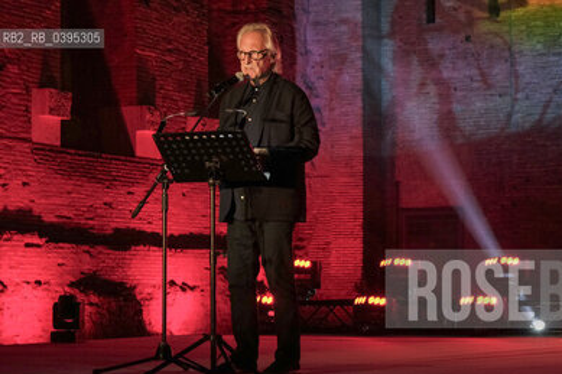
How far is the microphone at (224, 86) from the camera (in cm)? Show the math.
Edges: (209, 95), (242, 72)
True span parallel to the image plane ~ 19.8 cm
Span in pixels = sqrt((242 - 209)**2 + (95 - 72)**2) = 40 px
Focal length ~ 1120 px
Depth = focal length * true span / span in pixels = 1120 * 19.8 / 40 = 554.4 cm
